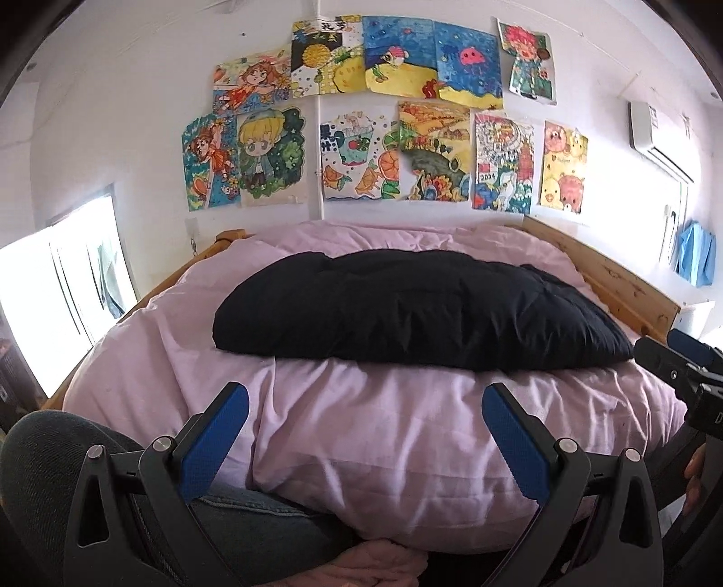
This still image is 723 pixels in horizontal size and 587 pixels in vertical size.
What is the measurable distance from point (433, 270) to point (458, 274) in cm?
2.7

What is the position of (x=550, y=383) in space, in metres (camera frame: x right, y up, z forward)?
(0.216, -0.090, 0.254)

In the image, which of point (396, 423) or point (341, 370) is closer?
point (396, 423)

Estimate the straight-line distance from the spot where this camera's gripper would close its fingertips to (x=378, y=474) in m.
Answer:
0.119

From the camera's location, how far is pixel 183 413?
203mm

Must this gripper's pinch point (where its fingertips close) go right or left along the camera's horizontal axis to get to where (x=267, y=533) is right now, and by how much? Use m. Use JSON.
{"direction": "left", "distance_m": 0.070}

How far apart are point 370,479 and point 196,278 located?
0.495 metres

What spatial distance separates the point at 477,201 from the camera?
2.980ft

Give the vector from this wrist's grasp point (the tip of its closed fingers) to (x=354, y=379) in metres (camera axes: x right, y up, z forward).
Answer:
(-0.007, -0.036, 0.127)

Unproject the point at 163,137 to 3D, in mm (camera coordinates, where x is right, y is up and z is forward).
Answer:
(-795, 676, 738)

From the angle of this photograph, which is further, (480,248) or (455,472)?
(480,248)

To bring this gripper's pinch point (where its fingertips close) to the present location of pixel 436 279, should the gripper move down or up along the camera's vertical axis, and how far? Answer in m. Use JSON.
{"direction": "up", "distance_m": 0.060}

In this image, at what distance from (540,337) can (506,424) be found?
0.686 ft

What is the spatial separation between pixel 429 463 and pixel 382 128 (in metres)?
0.934

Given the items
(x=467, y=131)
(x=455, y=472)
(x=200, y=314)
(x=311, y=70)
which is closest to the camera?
(x=455, y=472)

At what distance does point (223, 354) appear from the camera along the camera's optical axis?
0.256m

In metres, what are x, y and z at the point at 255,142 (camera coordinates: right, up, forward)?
(-0.370, 0.568, 0.795)

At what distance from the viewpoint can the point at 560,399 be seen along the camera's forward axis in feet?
0.772

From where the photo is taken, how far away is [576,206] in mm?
879

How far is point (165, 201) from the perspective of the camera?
2.889 ft

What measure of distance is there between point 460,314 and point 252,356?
206 millimetres

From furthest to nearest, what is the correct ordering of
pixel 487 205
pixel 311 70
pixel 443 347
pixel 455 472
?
pixel 487 205 → pixel 311 70 → pixel 443 347 → pixel 455 472

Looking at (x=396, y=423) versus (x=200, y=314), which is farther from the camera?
(x=200, y=314)

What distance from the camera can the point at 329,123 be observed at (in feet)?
2.547

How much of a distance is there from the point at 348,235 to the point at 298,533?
0.705 metres

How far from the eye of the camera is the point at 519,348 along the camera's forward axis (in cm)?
25.0

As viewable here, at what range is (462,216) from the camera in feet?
3.092
